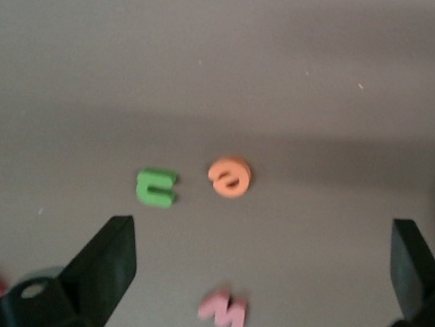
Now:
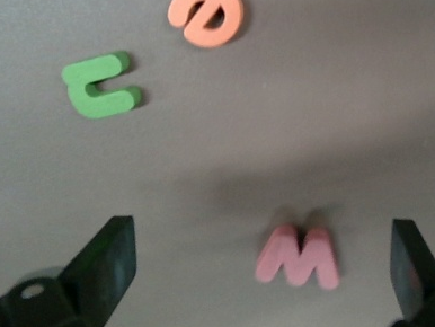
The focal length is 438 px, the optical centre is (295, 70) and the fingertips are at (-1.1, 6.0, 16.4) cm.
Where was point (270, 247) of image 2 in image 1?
[210, 300]
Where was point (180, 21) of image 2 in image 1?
[213, 178]
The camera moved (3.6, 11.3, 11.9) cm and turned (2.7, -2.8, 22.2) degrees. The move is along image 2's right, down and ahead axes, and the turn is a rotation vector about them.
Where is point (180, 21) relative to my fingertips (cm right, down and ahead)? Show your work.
Same point in image 1: (213, 178)
Lens distortion: small
Without the rotation = (213, 178) rotated by (-2.7, 2.8, -22.2) degrees = (285, 218)
Parallax in y = 218 - 21 = 197 px
Pixels from centre = 218 - 70 = 148 px
Depth = (focal length * move down - pixels from centre * move ahead) / parallax = (438 * 11.3 - 148 * 11.9) / 197 = (4949.4 - 1761.2) / 197 = 3188.2 / 197 = 16.2 cm
Right of the camera = (x - centre x) * depth / focal length = (180 - 295) * 16.2 / 438 = -4.3 cm
Down from the camera = (y - centre y) * depth / focal length = (21 - 70) * 16.2 / 438 = -1.8 cm
From the fingertips = (right, down, depth) - fingertips = (-4.3, -1.8, 16.2) - (-1.1, 6.0, 16.4) = (-3.2, -7.8, -0.2) cm
Between the fingers? no
